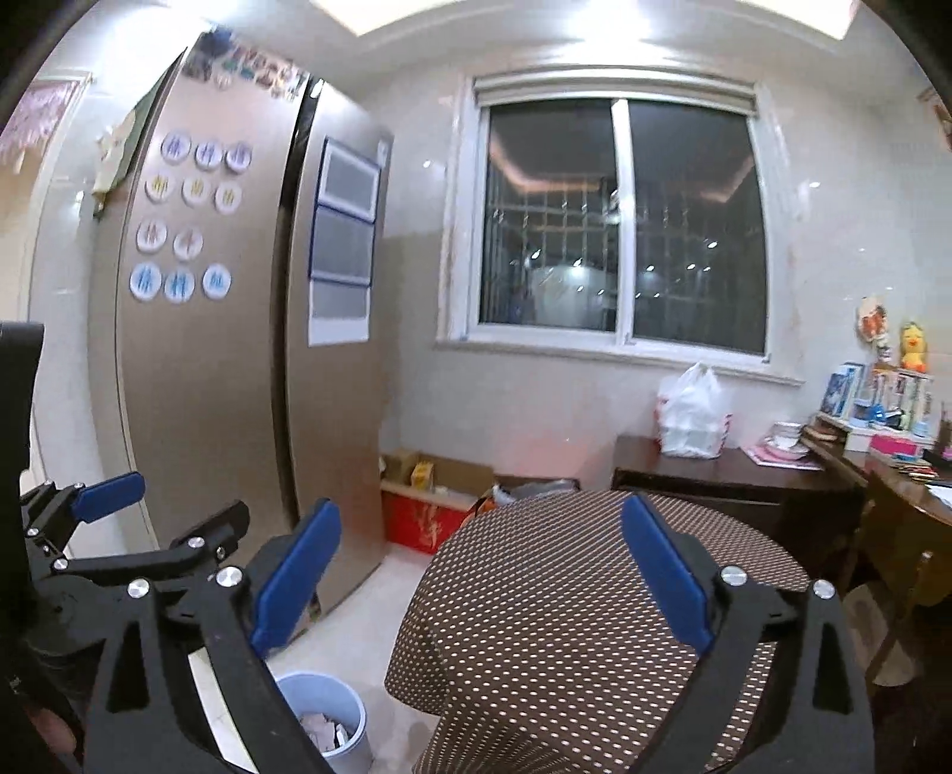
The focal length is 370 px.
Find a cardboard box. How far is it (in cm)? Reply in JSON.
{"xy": [421, 520], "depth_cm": 149.4}
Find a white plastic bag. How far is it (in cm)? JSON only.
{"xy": [692, 409], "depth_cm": 106.4}
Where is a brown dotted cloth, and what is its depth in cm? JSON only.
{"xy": [540, 649], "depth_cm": 30.3}
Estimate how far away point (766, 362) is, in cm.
116.2
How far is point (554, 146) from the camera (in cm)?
138.7
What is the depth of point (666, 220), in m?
1.257
